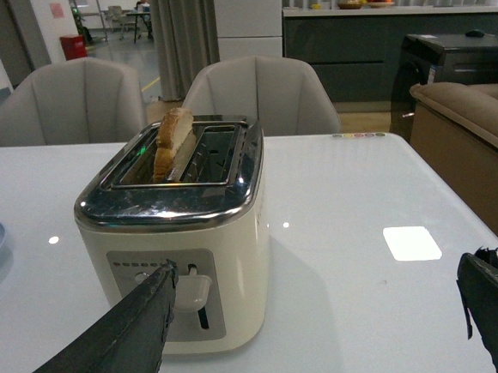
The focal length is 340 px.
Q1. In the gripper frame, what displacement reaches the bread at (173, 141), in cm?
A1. left 11.0 cm / down 5.8 cm / forward 23.9 cm

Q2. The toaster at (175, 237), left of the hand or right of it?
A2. left

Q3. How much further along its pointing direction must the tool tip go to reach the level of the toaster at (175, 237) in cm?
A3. 12.6 cm

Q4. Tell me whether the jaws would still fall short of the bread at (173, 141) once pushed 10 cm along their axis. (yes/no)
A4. yes

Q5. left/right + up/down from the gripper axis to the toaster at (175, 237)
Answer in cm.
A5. left 8.4 cm / down 8.9 cm

